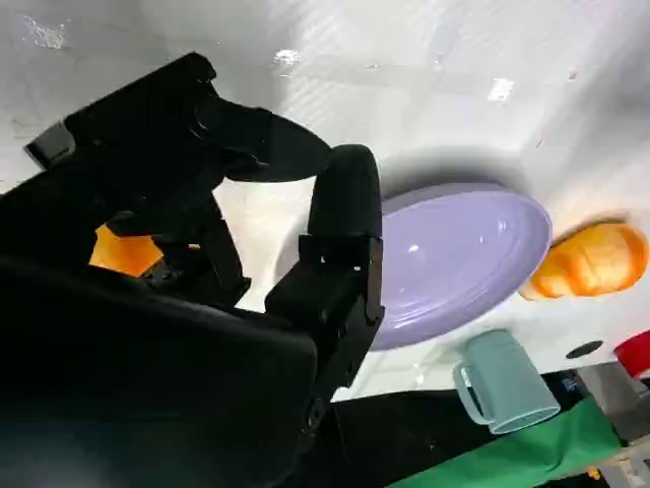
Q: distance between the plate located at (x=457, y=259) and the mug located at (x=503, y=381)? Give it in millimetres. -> The distance is about 185 millimetres.
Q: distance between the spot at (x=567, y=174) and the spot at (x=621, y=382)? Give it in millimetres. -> The distance is about 1950 millimetres.
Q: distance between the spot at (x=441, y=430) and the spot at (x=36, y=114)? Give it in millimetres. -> The distance is about 917 millimetres.
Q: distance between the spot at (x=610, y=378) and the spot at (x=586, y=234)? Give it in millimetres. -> The distance is about 1878 millimetres.
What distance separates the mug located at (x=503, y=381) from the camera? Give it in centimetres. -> I'd say 41.2 centimetres.
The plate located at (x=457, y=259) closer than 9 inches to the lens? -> No.
